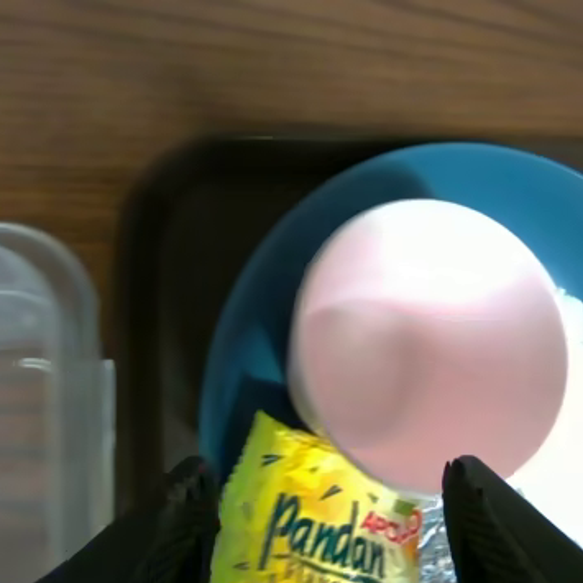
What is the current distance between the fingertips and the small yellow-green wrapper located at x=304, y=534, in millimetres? The small yellow-green wrapper located at x=304, y=534 is 77 mm away.
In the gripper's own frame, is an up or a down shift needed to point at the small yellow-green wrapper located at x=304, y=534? To aim directly at the small yellow-green wrapper located at x=304, y=534, the end effector must shift, in its own frame, down.
